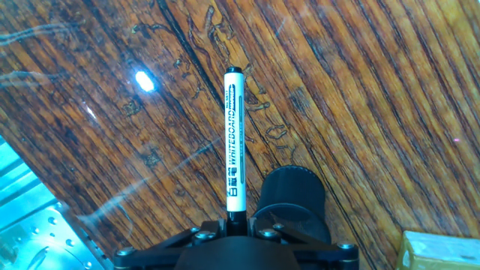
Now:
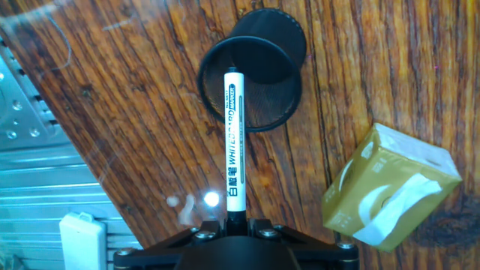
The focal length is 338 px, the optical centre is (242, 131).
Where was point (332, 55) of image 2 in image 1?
[346, 186]
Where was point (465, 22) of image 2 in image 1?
[440, 139]
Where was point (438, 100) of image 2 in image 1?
[449, 200]
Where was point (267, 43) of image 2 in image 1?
[291, 205]
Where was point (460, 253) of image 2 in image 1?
out of view
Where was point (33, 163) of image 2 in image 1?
out of view
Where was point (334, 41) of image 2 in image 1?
[344, 176]
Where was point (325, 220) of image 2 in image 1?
out of view
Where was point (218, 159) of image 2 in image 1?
out of view
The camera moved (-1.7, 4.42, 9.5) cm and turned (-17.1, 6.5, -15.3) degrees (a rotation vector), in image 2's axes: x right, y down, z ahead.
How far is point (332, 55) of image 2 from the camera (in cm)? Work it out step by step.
Same point in image 1: (346, 186)
Lens distortion: small
Corrected for the turn = (346, 186) rotated by (17.1, -6.5, 15.3) degrees = (300, 105)
Parallax in y = 105 − 55 = 50 px
Pixels from centre = 105 − 131 = -26 px
Depth = (focal length × move down − pixels from centre × move ahead) / parallax = (338 × 4.42 − (-26) × 9.5) / 50 = (1493.96 − (-247)) / 50 = 1740.96 / 50 = 34.8 cm
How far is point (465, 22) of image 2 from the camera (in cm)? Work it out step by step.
Same point in image 1: (440, 139)
Lens distortion: small
Corrected for the turn = (440, 139) rotated by (17.1, -6.5, 15.3) degrees = (399, 85)
Parallax in x = 399 − 465 = -66 px
Pixels from centre = 399 − 242 = 157 px
Depth = (focal length × move right − pixels from centre × move ahead) / parallax = (338 × (-1.7) − 157 × 9.5) / (-66) = (-574.6 − 1491.5) / (-66) = -2066.1 / (-66) = 31.3 cm
